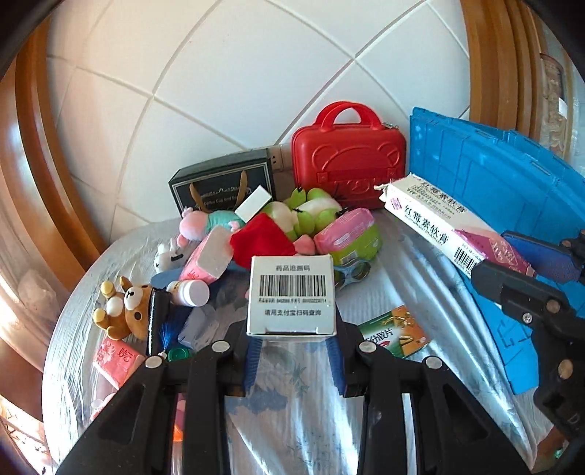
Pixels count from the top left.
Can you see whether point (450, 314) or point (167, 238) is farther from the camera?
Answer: point (167, 238)
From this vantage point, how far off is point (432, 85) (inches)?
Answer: around 19.3 inches
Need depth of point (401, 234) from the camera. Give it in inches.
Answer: around 19.6 inches
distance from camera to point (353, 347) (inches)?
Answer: around 3.3 inches
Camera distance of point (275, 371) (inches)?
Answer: around 12.1 inches
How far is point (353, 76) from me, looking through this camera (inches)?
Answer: around 19.5 inches
